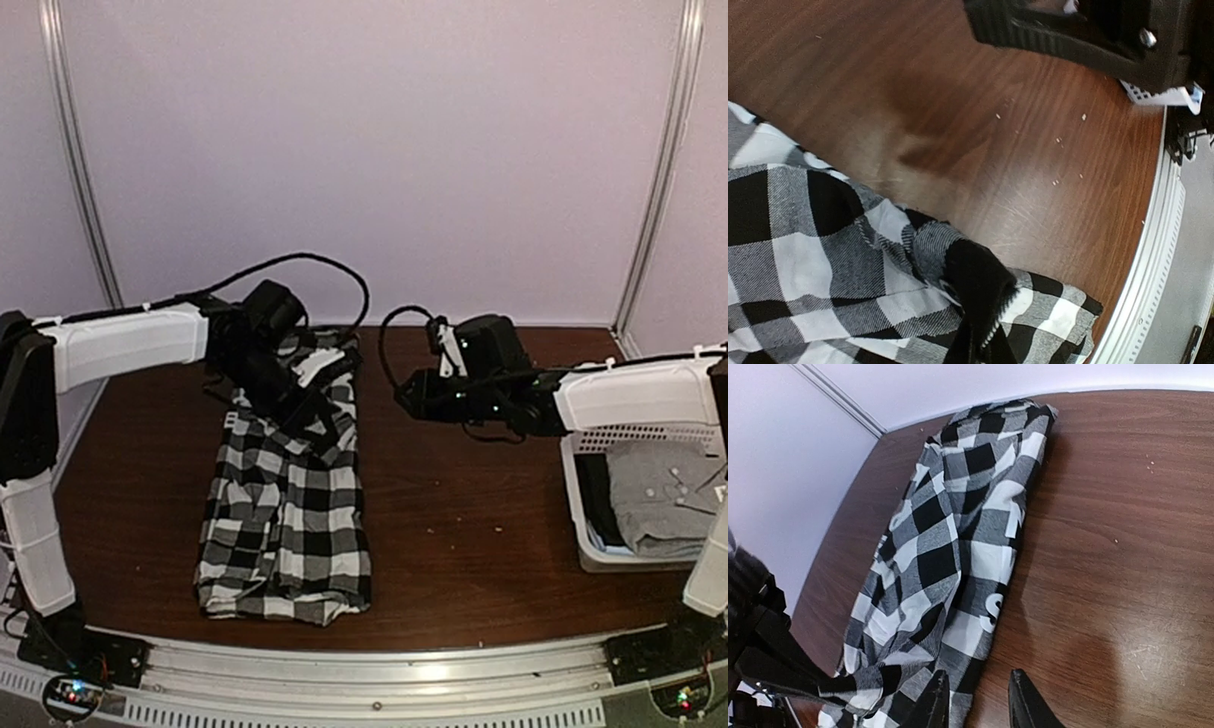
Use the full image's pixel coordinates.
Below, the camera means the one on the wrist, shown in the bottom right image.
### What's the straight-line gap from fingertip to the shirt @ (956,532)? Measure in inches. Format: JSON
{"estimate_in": 7.8}

